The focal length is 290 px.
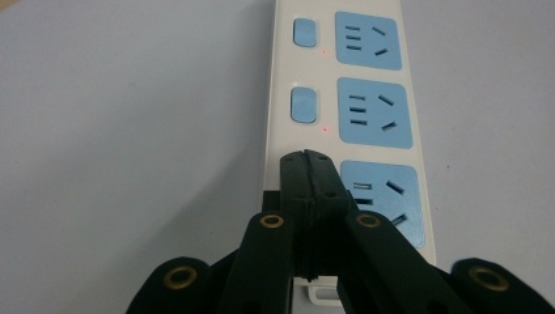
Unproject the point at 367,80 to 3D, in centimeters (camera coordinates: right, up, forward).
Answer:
(4.3, 3.7, 13.6)

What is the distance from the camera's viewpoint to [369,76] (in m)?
0.138

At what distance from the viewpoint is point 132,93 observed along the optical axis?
0.491 ft

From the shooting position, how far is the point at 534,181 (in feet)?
0.544

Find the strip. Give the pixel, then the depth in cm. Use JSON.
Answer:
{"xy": [347, 104], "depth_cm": 13.1}

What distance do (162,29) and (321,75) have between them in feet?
0.329

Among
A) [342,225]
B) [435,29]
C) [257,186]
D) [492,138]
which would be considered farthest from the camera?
[435,29]

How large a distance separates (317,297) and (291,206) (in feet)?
0.152

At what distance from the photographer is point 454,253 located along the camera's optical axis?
14.5 cm

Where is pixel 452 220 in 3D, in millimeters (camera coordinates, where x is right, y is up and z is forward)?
(93, -34, 151)

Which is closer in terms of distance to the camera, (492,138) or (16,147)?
(16,147)

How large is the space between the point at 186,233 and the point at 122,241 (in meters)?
0.028

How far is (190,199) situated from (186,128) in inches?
1.46

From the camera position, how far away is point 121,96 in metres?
0.148

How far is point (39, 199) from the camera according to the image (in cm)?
12.7

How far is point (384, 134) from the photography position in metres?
0.128

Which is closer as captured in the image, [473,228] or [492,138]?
[473,228]

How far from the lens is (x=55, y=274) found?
11.8cm
